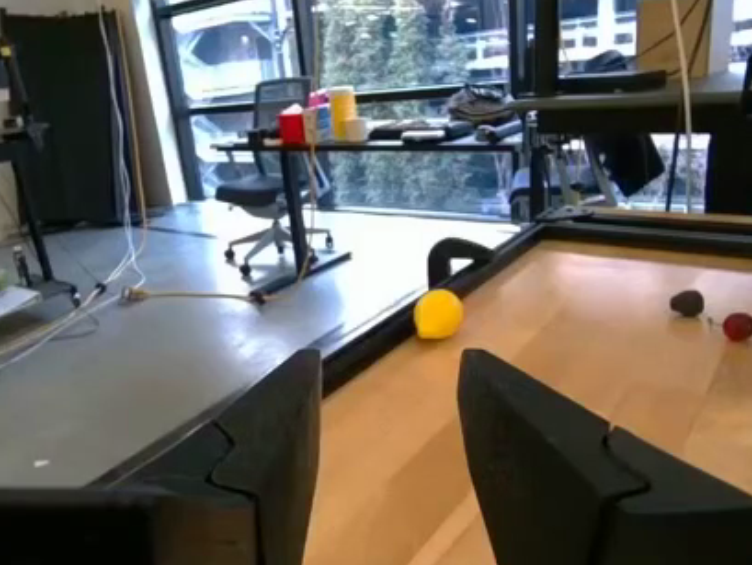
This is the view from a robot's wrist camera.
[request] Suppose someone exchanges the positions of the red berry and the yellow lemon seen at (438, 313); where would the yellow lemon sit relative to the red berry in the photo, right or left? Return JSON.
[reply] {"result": "right"}
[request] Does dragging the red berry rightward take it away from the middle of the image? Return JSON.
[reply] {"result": "yes"}
